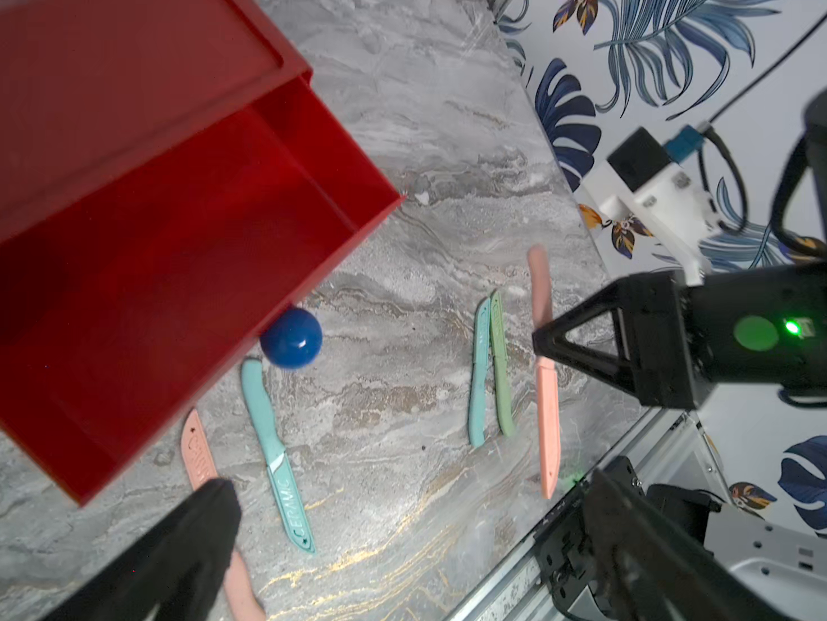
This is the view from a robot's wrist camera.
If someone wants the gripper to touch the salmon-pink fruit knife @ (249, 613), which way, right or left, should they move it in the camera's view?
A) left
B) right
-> A) left
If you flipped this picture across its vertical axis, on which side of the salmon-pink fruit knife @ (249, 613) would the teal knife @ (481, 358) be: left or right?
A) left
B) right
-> A) left
